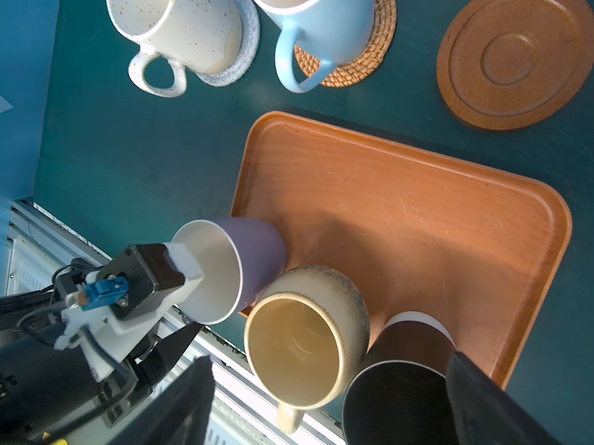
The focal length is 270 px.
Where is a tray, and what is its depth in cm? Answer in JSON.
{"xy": [444, 233], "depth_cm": 24.3}
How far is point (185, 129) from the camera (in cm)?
34.8
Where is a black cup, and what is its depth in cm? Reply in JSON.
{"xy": [399, 434], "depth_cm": 19.6}
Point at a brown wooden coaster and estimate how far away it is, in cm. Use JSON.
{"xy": [518, 48], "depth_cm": 21.4}
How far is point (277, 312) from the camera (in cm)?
23.1
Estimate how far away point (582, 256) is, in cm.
21.1
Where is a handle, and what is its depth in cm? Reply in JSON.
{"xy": [147, 54], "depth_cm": 24.7}
